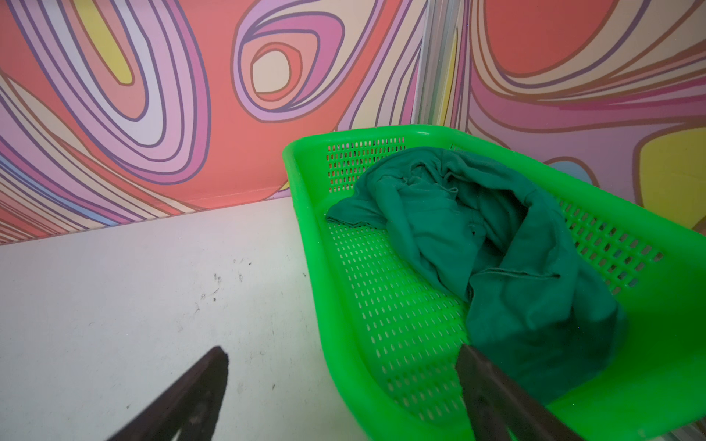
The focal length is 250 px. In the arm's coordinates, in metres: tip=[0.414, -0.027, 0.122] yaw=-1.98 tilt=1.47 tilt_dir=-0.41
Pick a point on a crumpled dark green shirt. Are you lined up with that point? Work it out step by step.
Crumpled dark green shirt: at (477, 229)
Going straight down, the gripper lands at: (337, 385)
Error right in the image ≈ 0.142 m
Error up in the image ≈ 0.153 m
Image right, in the arm's axes = (cos(yaw), sin(yaw)) = (cos(-1.98), sin(-1.98)) = (-0.398, -0.917)
Image up, in the arm's axes = (-sin(yaw), cos(yaw)) = (0.917, -0.398)
Move = error right · image right + error up · image up = 0.142 · (-0.398, -0.917) + 0.153 · (0.917, -0.398) = (0.084, -0.191) m
Target = tip + move = (0.414, -0.027) + (0.084, -0.191) = (0.498, -0.218) m
Distance to move = √(0.084² + (-0.191)²) = 0.209 m
Lined up (within 0.02 m)? 0.209 ≥ 0.02, so no
